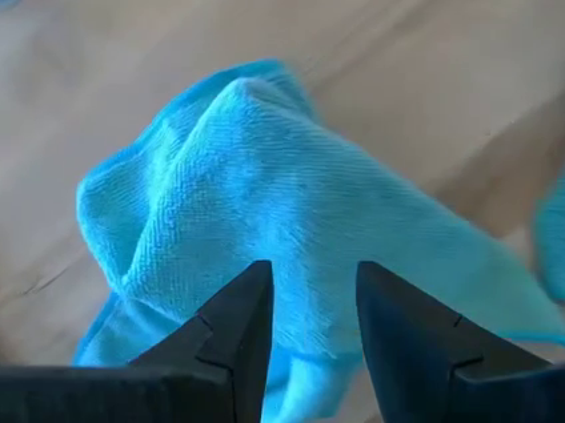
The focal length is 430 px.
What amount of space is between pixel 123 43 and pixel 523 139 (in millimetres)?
200

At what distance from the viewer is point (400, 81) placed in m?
0.20

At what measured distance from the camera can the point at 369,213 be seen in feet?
0.54

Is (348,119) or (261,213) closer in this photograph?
(261,213)

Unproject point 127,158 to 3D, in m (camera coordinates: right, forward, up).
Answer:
(-0.068, 0.187, 0.023)

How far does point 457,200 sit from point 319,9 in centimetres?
11.3

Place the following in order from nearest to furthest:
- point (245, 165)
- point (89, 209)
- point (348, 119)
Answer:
point (245, 165), point (89, 209), point (348, 119)

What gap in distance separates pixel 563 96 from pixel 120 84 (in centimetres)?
21.3

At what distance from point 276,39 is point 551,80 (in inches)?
5.09

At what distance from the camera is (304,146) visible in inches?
6.06

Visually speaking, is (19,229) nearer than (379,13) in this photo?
No

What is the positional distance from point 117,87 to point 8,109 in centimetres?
6.2

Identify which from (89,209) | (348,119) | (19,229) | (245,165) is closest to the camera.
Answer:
(245,165)

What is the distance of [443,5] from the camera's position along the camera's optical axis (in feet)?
0.65

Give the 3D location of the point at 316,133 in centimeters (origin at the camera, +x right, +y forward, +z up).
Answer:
(1.2, 15.5, 2.8)

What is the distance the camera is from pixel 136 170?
185 millimetres

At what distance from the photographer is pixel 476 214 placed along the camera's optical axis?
0.694 ft

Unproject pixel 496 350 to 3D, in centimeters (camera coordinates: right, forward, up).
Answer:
(3.1, 6.3, -2.0)

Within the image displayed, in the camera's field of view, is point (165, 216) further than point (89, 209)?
No

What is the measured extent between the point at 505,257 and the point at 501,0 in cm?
11.7

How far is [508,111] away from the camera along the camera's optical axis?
0.20m

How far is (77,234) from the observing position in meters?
0.23

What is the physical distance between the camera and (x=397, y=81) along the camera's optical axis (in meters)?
0.20
